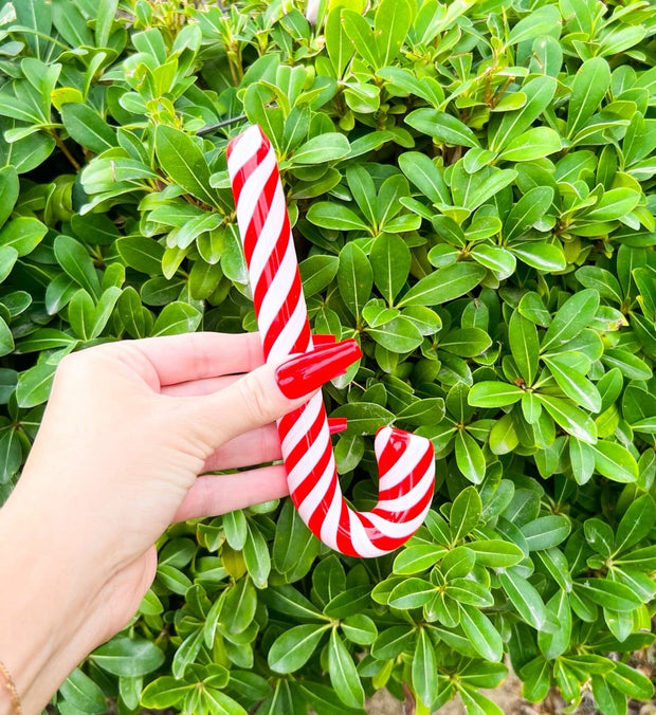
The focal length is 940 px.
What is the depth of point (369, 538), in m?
0.319
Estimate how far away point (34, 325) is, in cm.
34.5
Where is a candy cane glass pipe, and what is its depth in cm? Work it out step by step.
Position in the image: (310, 418)
Edge pixels: (231, 142), (380, 554)
Apparent span = sqrt((380 - 231)**2 + (554 - 142)**2) = 438 px
Physical span ~ 14.6 cm
Distance from the camera = focal length * physical span / apparent span = 940 * 14.6 / 438 = 31.3 cm
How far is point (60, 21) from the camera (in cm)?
36.4
